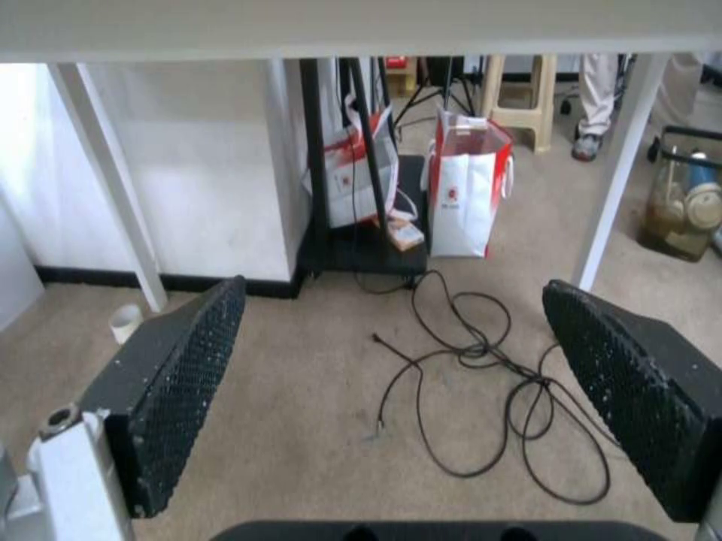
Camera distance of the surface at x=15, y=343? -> approximately 114.7 cm
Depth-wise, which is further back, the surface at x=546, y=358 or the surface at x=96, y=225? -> the surface at x=96, y=225
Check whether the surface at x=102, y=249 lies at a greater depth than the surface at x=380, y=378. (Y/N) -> Y
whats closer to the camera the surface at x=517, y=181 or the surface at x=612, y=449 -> the surface at x=612, y=449
